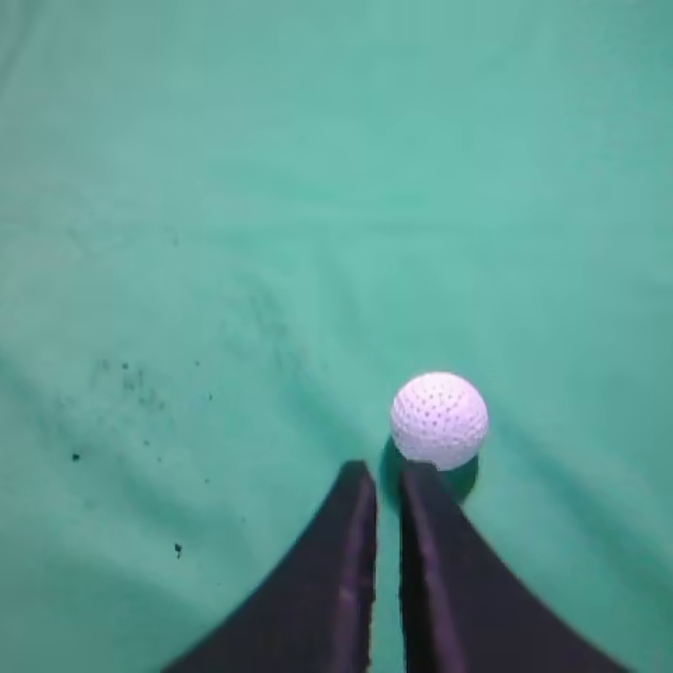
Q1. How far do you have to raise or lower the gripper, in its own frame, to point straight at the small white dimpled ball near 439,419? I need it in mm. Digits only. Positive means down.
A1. 77

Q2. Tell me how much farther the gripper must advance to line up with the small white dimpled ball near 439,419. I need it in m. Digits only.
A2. 0.127

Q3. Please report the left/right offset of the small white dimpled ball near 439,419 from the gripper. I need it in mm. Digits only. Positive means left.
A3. -25

